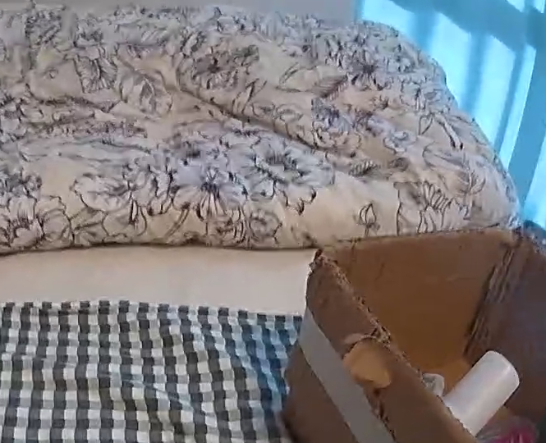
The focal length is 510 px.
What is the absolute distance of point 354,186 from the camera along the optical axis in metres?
0.617

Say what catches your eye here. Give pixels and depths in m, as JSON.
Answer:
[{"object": "floral quilt", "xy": [31, 135], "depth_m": 0.674}, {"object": "box", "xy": [392, 439], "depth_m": 0.236}]

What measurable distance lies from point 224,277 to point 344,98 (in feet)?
1.262

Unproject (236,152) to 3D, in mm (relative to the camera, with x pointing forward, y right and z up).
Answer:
(648, -43, 89)

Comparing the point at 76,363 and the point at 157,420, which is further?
the point at 76,363

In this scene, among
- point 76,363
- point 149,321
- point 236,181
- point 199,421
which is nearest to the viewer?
point 199,421

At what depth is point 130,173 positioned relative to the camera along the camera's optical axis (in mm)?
564

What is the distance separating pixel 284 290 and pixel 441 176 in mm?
266

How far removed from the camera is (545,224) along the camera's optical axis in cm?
192.3

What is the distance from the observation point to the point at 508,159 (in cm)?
170.4

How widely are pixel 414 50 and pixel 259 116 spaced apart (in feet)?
1.393

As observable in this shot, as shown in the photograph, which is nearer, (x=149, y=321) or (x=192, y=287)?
(x=149, y=321)

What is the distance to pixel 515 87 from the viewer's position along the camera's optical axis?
1.558 m

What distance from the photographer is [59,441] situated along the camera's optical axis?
31.2cm

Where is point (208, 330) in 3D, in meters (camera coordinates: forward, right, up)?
(0.435, -0.057, -0.095)

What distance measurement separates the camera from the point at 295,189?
603mm

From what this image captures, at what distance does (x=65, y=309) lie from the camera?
0.431 meters

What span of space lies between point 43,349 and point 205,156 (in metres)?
0.322
